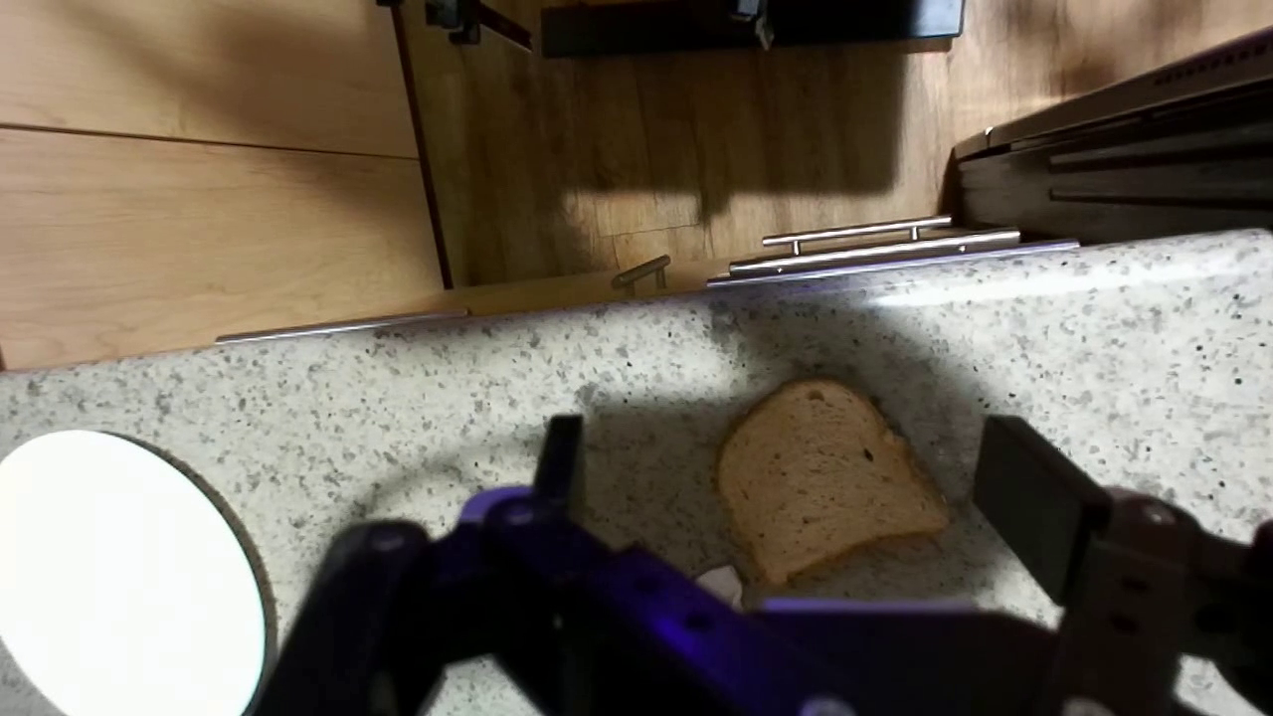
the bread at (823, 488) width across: 9.2 cm.
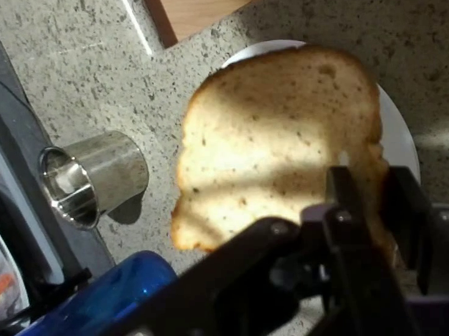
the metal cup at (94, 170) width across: 11.7 cm.
